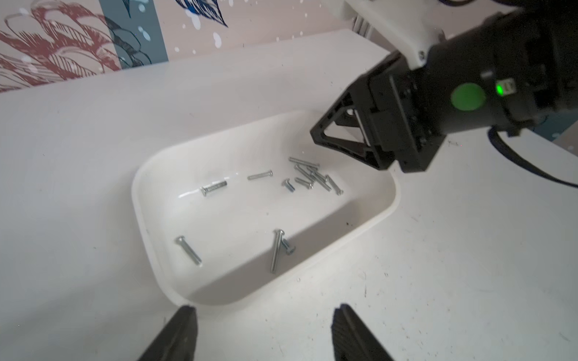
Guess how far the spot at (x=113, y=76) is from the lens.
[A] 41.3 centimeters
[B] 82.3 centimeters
[A] 41.3 centimeters
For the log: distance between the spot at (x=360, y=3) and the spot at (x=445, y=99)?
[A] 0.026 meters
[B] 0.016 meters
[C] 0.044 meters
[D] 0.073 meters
[D] 0.073 meters
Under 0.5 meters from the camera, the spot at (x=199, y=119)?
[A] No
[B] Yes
[B] Yes
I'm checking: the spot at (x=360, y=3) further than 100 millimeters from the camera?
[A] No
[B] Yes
[B] Yes
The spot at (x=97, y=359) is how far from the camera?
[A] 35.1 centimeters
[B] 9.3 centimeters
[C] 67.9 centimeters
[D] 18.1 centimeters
[D] 18.1 centimeters
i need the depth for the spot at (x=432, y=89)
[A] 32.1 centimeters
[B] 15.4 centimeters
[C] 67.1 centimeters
[B] 15.4 centimeters
